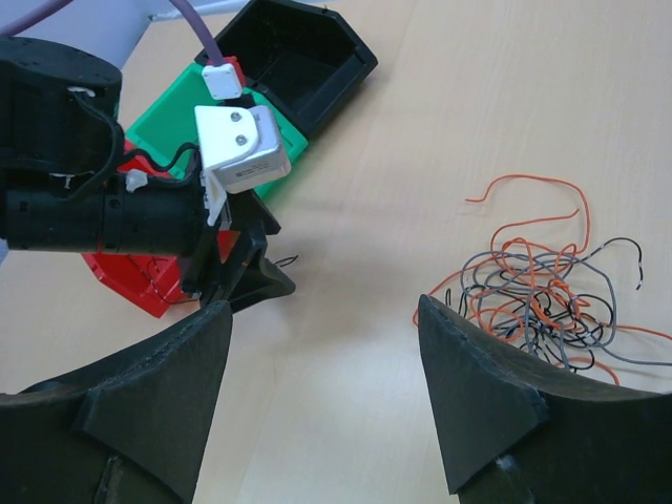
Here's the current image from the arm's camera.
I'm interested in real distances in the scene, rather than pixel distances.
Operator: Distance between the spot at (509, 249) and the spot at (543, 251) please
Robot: roughly 1.0 inches
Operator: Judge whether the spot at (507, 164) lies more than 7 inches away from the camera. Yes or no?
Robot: yes
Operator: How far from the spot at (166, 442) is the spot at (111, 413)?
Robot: roughly 1.0 inches
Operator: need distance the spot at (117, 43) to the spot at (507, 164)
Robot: roughly 28.8 inches
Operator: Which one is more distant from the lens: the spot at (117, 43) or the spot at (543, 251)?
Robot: the spot at (117, 43)
